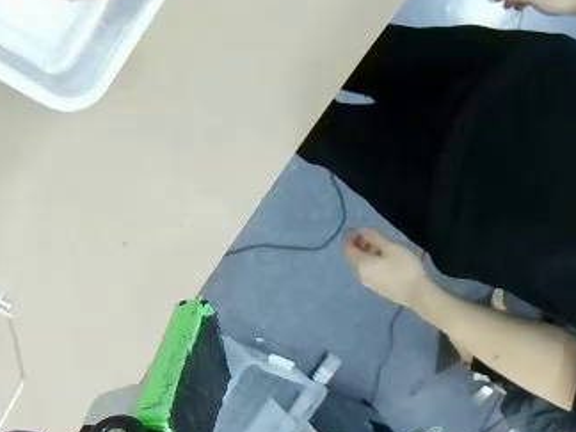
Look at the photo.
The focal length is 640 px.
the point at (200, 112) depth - 0.54 m.
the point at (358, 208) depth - 1.94 m.
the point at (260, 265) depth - 1.82 m.
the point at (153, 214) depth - 0.56 m.
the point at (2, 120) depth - 0.46 m.
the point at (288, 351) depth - 2.01 m.
